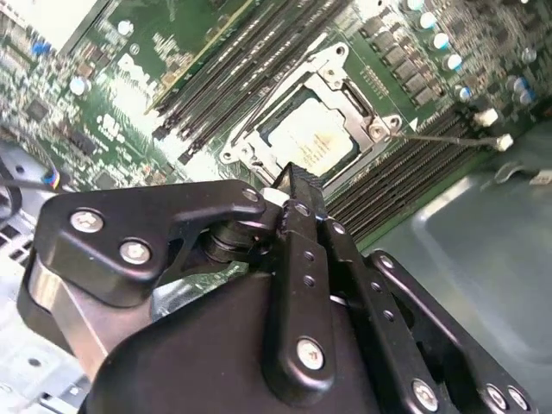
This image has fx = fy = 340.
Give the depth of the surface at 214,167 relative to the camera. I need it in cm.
23.1
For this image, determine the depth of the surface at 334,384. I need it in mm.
63
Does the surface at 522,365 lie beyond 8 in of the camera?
nope
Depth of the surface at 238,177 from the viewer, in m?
0.234
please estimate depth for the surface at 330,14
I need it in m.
0.193
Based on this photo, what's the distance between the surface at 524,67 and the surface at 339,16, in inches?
4.7
